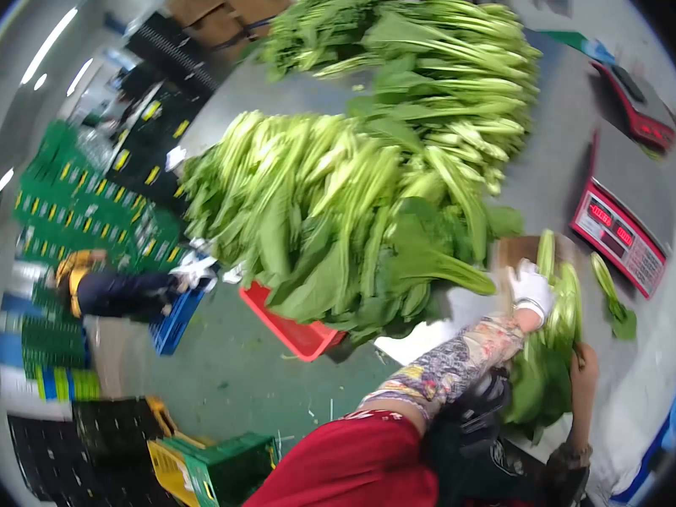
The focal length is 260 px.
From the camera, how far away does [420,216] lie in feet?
1.27

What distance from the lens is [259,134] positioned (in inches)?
19.55

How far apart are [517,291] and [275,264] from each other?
0.40 m

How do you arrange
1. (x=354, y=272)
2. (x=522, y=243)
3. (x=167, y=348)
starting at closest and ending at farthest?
(x=354, y=272) < (x=522, y=243) < (x=167, y=348)

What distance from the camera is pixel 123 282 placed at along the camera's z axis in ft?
4.34

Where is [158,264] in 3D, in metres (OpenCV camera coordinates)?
(-1.355, 0.080, 1.617)

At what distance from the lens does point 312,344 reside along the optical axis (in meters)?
1.24

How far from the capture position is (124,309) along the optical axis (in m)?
1.58

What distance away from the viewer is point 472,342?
300mm

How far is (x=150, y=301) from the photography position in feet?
5.66

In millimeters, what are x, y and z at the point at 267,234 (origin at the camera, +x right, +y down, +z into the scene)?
(-108, -30, 391)

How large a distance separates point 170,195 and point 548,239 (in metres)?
2.16

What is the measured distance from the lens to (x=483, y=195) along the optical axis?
0.47m

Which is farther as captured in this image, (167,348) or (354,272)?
(167,348)

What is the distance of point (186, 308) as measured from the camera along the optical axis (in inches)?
71.17

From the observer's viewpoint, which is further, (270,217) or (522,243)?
(522,243)

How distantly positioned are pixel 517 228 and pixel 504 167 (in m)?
0.14

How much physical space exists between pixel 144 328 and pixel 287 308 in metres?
2.52

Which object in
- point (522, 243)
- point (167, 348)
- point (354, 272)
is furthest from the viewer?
point (167, 348)

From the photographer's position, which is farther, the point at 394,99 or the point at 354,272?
the point at 394,99

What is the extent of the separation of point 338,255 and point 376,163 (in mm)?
163

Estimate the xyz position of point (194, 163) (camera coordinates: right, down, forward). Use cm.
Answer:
(-45.1, -28.8, 69.2)

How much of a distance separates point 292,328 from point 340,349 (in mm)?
290
